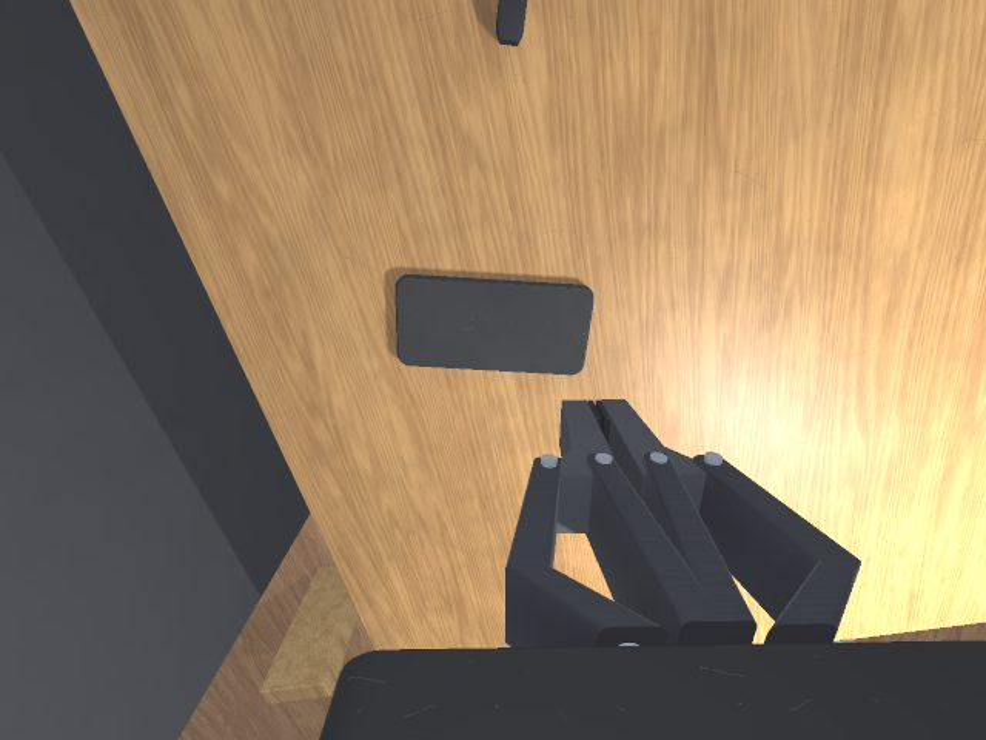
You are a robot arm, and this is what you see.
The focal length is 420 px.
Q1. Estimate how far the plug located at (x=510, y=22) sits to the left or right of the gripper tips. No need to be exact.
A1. left by 1 inch

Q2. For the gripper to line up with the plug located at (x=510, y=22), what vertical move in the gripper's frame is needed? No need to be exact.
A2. up by 7 inches

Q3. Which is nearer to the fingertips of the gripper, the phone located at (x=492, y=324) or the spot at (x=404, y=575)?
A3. the phone located at (x=492, y=324)

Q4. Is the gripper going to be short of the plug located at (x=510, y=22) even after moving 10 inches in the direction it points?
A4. nope

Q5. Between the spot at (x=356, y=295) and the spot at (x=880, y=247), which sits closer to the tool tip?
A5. the spot at (x=356, y=295)

